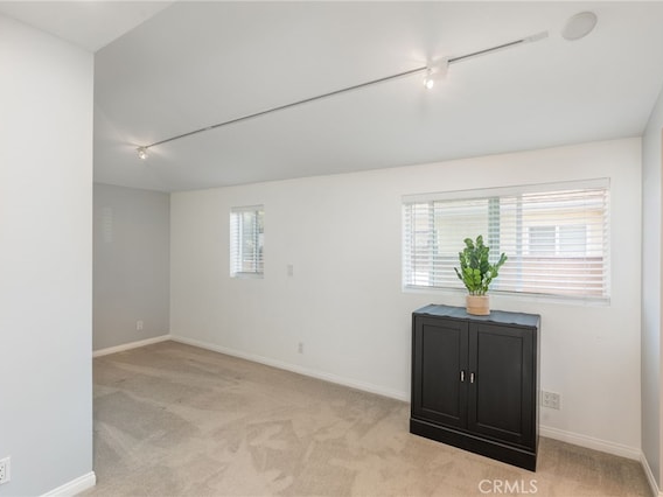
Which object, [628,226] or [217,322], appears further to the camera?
[217,322]

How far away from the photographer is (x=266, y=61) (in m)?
2.34

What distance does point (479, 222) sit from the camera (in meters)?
3.09

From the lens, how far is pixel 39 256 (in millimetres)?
1908

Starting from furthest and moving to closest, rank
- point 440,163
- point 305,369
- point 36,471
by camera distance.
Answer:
point 305,369
point 440,163
point 36,471

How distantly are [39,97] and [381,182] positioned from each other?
8.47ft

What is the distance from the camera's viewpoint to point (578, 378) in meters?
2.59

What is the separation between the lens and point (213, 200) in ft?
16.5

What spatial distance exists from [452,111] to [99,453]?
3406 millimetres

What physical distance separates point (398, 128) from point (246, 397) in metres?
2.78

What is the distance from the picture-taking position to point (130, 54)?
8.18ft

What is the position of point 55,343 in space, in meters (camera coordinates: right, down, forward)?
(-1.49, 0.51, 1.97)

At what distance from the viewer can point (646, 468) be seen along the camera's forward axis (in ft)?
7.35

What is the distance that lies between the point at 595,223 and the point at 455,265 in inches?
42.7

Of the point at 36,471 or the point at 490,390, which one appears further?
the point at 490,390

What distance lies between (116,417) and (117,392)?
0.58 metres

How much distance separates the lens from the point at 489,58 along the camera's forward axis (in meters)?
2.00

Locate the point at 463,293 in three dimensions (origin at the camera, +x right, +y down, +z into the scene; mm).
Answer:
(1164, 394, 3103)

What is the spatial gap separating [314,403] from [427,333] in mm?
1308

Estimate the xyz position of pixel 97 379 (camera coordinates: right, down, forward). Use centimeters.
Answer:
(-247, 139, 385)

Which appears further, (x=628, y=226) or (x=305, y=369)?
(x=305, y=369)

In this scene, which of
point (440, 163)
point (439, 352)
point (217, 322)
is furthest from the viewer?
point (217, 322)

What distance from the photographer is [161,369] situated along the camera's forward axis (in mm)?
4185
